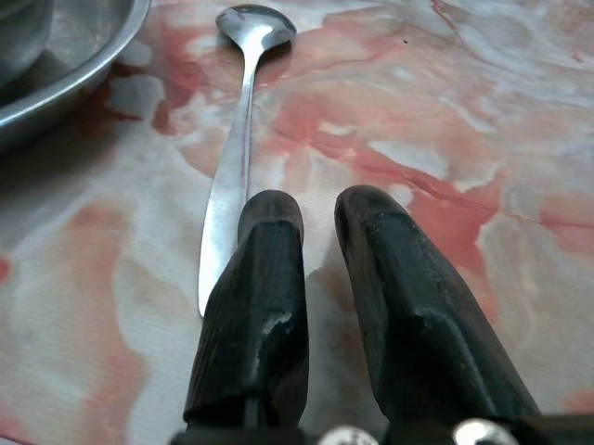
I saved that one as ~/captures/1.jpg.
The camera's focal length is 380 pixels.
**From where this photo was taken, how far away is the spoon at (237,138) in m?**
0.147 meters.

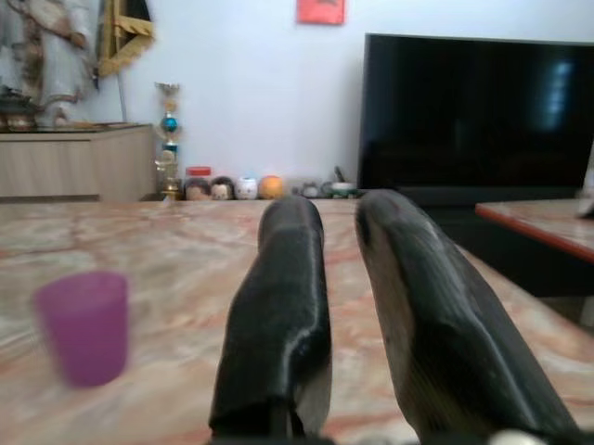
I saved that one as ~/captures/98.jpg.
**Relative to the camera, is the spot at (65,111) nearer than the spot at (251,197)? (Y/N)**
Y.

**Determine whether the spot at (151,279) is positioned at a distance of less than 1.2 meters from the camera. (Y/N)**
Y.

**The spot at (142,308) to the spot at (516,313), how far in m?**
0.432 meters.

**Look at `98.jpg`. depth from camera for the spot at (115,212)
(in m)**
0.846 meters.

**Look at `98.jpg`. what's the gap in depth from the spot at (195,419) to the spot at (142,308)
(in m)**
0.156 meters.

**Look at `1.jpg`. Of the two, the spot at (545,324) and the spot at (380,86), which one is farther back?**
The spot at (380,86).

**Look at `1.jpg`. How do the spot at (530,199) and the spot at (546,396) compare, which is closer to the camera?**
The spot at (546,396).

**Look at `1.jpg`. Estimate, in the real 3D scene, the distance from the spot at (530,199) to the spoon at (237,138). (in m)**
0.118 meters.

